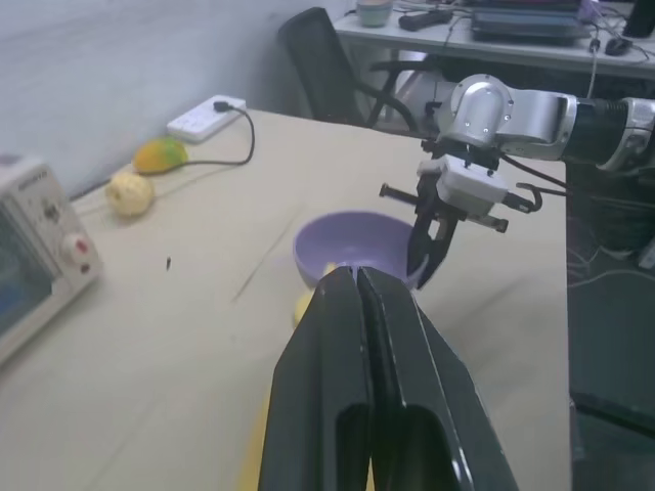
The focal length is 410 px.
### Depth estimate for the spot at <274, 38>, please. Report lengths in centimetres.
95.0

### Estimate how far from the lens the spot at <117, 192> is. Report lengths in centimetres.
58.3

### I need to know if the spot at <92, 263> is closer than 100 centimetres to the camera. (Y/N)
Y.

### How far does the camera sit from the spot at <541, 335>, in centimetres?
42.6

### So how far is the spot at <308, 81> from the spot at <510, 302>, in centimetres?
81.8

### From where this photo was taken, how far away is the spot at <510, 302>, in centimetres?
45.9

